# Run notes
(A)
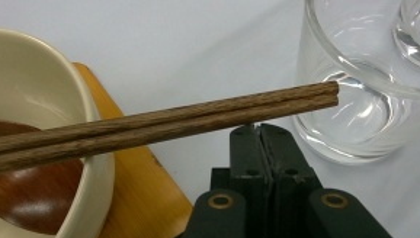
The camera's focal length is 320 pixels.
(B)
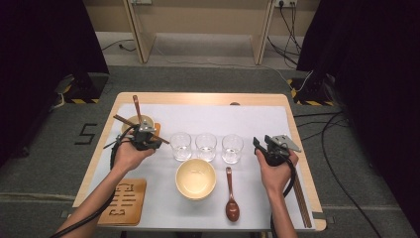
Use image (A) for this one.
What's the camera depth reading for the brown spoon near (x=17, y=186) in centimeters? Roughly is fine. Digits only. 14
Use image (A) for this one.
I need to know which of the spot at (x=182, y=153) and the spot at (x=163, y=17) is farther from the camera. spot at (x=163, y=17)
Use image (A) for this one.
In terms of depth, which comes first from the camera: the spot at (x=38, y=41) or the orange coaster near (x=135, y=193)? spot at (x=38, y=41)
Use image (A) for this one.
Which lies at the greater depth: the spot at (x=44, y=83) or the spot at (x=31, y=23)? spot at (x=31, y=23)
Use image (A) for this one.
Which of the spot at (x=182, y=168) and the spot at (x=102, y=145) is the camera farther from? spot at (x=182, y=168)
